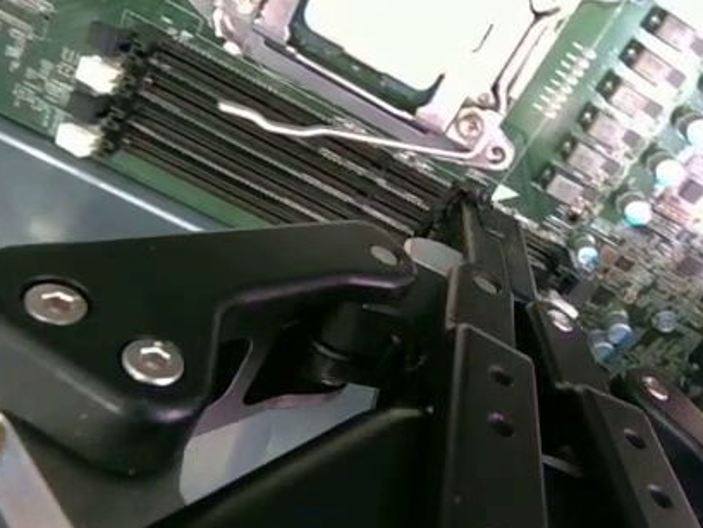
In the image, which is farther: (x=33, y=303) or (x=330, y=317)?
(x=330, y=317)

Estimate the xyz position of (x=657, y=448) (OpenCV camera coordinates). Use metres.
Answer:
(0.044, 0.026, 0.092)

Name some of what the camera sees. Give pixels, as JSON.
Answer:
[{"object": "thin wire lever", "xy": [323, 131]}]

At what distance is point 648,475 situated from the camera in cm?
8.5

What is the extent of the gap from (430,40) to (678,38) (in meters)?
0.067

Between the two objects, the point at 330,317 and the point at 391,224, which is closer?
the point at 330,317

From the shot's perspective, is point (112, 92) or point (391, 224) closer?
point (112, 92)

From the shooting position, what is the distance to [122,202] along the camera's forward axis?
0.215 metres

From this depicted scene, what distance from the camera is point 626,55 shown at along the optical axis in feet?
0.605

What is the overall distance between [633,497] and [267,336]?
5.5cm

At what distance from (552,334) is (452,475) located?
54mm

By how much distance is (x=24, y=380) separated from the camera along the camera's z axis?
0.073 meters

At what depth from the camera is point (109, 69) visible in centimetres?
18.8

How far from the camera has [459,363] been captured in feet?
0.302

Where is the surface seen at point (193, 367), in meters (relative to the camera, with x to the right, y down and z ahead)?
(-0.017, 0.011, 0.077)

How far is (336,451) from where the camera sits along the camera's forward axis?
8.0 centimetres

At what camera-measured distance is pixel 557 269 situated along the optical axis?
0.679 feet

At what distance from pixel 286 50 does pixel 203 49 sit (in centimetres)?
2.4
